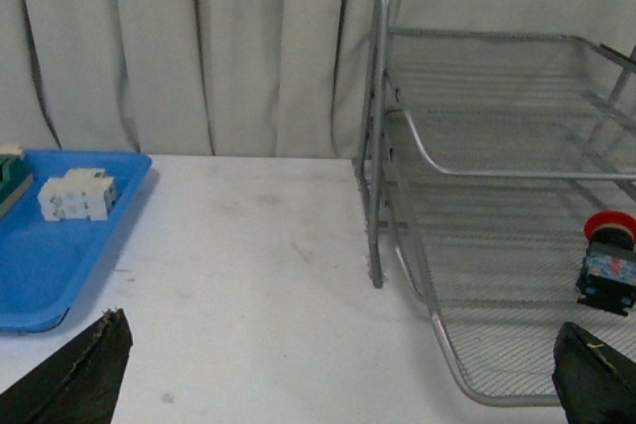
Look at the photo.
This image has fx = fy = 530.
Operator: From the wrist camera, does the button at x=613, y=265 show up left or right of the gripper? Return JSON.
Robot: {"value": "right"}
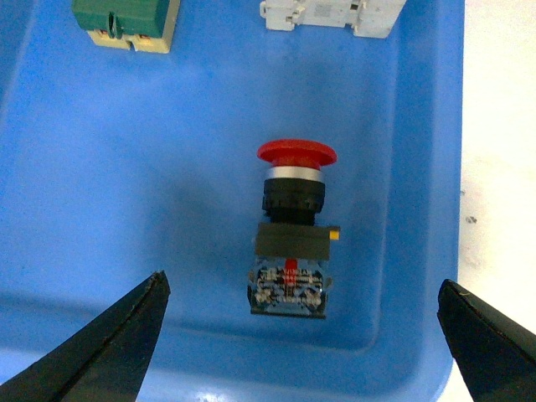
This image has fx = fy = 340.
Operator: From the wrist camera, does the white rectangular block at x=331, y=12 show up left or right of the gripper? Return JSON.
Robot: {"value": "right"}
